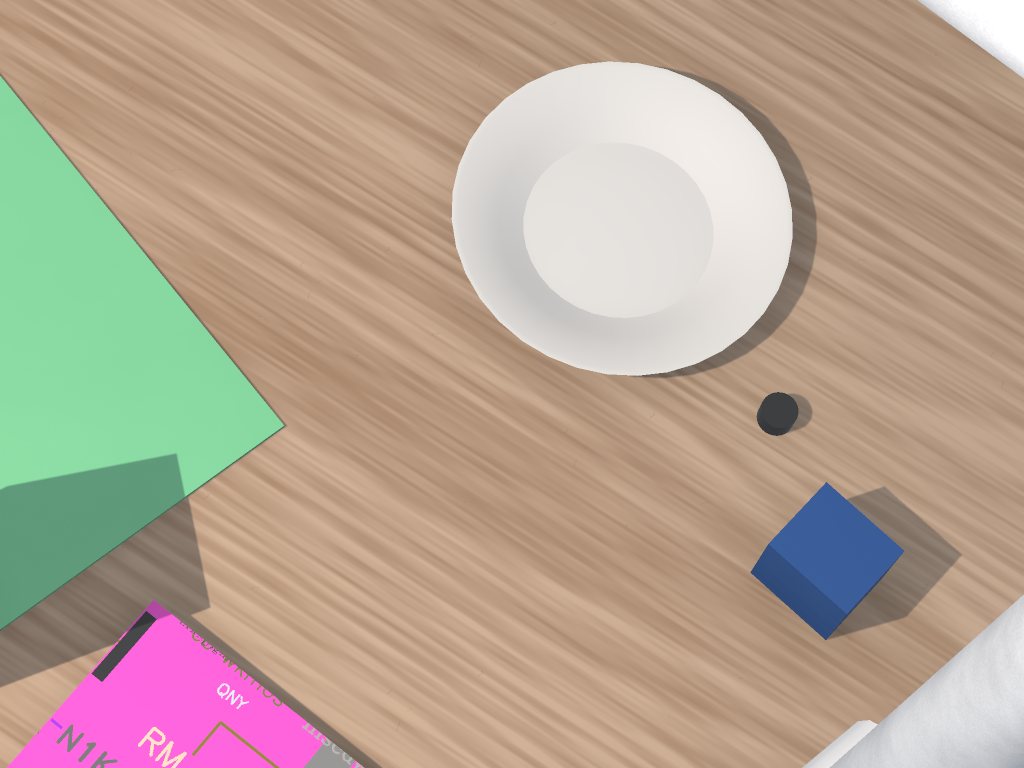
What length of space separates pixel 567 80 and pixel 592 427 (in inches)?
7.21

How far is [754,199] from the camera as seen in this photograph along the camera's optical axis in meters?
1.253

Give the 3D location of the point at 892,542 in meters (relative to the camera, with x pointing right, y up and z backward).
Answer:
(0.180, -0.075, -1.159)

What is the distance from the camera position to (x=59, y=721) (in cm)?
113.1

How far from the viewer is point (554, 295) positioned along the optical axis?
1236 mm

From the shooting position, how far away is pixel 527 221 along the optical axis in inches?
49.20

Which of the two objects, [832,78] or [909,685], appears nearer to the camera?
[909,685]

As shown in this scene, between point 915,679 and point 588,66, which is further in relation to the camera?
point 588,66

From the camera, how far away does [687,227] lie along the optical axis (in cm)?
125.6

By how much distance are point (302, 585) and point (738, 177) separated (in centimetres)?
30.7

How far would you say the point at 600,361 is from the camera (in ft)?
3.969

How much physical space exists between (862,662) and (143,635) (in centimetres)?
34.5

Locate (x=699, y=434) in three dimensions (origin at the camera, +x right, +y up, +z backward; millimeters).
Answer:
(93, -25, -1222)

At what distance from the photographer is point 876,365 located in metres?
1.243

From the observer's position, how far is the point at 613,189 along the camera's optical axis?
126.0cm

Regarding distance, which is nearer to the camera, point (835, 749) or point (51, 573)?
point (835, 749)

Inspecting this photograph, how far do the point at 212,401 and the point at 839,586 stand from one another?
0.317 meters
